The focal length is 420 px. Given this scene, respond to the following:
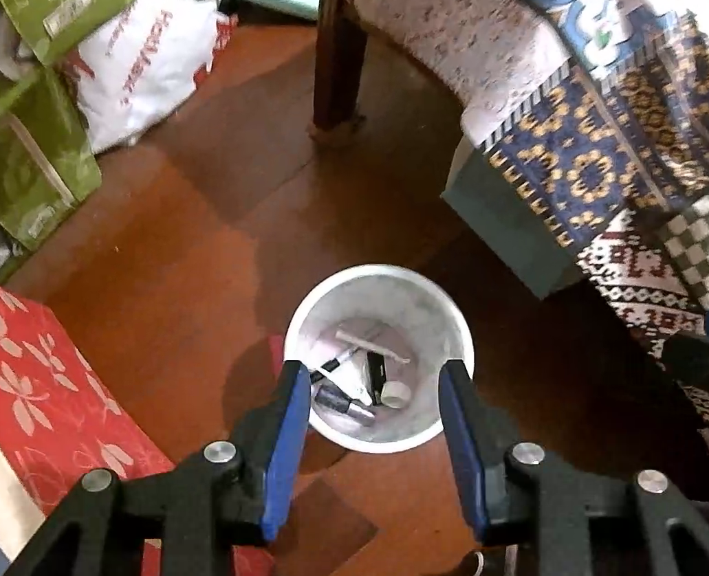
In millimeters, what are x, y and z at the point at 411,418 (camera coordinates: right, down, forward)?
(63, 148, 459)

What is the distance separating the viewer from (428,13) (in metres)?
0.313

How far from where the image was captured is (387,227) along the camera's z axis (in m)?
0.650

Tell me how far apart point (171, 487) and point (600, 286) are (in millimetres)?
353

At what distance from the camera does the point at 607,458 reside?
0.577 m

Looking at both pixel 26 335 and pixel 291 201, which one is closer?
pixel 26 335

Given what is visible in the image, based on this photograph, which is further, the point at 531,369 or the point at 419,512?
the point at 531,369

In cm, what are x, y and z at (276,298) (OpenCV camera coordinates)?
(-11.3, 1.6, 60.3)

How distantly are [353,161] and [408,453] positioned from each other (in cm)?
46.4

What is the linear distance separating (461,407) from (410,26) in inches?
14.16

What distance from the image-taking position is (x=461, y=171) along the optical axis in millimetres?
590

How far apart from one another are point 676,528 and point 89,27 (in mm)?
529

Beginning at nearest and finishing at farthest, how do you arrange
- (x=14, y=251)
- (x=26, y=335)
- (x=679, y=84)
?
(x=679, y=84) < (x=26, y=335) < (x=14, y=251)

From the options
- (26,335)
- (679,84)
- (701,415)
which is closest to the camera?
(679,84)

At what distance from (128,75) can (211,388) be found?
508mm

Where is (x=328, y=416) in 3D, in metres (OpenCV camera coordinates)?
(-0.035, 0.166, 0.529)

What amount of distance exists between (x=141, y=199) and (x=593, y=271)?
646 mm

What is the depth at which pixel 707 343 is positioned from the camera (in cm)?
10.8

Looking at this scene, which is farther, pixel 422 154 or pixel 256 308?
pixel 422 154

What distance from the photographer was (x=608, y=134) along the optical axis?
26.8cm

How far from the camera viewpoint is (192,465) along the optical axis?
7.5 centimetres

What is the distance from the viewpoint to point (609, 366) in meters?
0.621

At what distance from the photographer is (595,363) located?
620mm
